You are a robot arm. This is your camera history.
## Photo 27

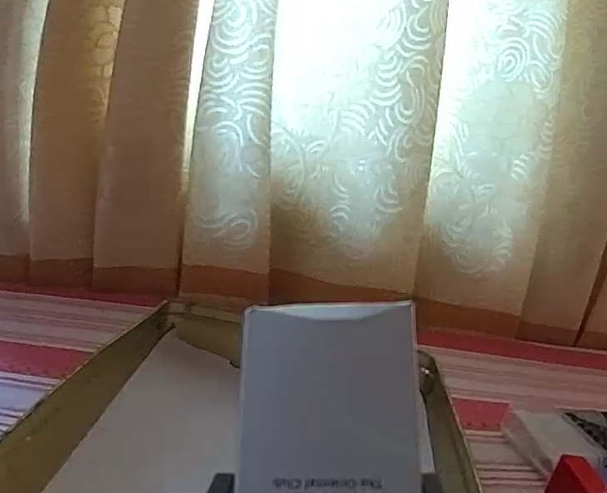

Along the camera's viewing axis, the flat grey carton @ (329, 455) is 9.8 cm out.
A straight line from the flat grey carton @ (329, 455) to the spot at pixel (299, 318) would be 3.3 cm long.
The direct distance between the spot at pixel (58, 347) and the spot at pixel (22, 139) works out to 21.9 cm.
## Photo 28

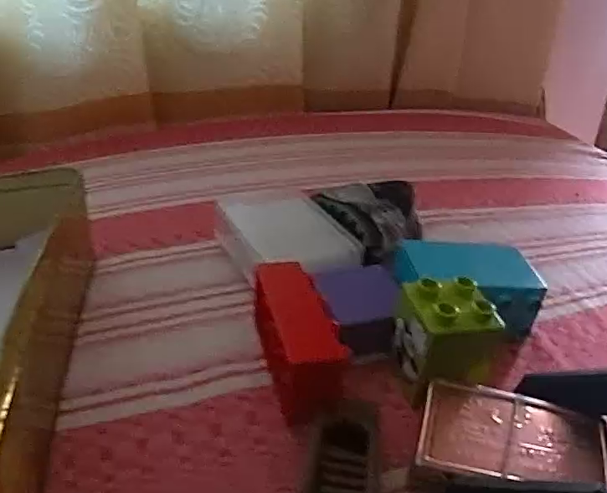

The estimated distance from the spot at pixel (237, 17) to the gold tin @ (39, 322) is 36.6 cm.
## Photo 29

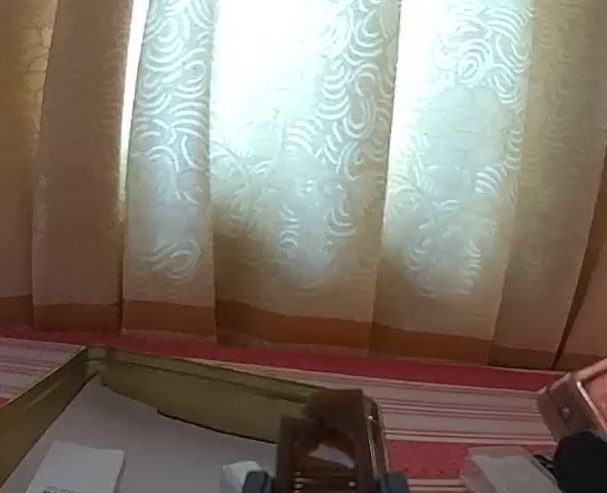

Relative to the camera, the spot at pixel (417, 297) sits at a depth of 53.4 cm.
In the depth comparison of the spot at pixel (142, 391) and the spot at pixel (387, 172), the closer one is the spot at pixel (142, 391).
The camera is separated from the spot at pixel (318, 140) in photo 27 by 53.1 cm.
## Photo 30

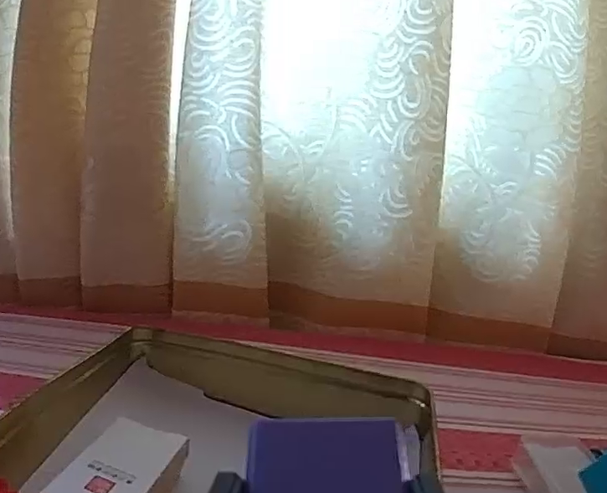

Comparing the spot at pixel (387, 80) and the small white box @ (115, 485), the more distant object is the spot at pixel (387, 80).
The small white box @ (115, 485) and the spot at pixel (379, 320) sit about 35.0 cm from each other.
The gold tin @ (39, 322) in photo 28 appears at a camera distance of 16.4 cm.
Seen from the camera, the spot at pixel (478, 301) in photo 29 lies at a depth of 53.8 cm.
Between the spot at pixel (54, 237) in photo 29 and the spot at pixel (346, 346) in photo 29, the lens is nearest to the spot at pixel (54, 237) in photo 29.
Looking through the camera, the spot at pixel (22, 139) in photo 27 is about 44.3 cm away.
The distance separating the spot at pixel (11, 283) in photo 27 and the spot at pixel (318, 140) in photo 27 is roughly 35.8 cm.
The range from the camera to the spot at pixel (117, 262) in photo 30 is 46.4 cm.
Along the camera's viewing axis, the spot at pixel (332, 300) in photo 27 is 55.5 cm out.
